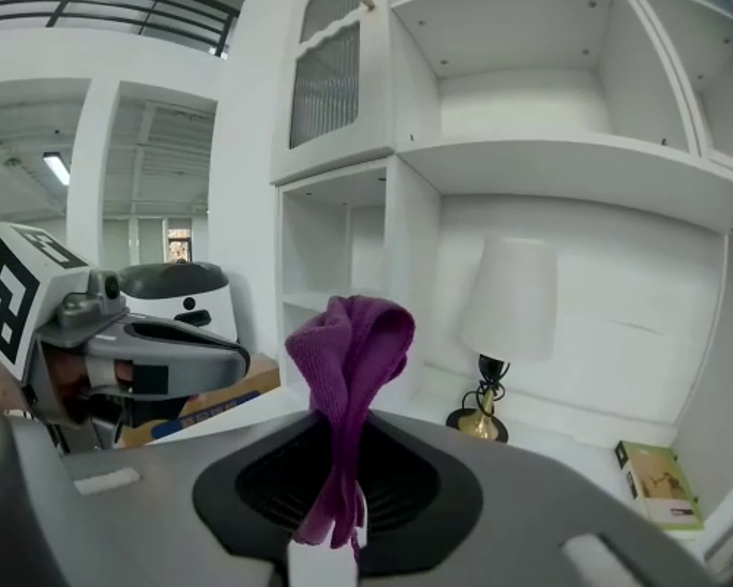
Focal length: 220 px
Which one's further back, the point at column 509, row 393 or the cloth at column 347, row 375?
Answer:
the point at column 509, row 393
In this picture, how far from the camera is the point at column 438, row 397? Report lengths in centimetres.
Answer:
51.6 cm
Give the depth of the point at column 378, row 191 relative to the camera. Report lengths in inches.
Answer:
17.0 in
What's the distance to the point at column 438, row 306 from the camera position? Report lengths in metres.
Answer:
0.530 m
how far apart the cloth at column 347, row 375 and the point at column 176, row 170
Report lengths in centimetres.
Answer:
424.4 cm
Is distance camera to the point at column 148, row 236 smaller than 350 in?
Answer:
yes
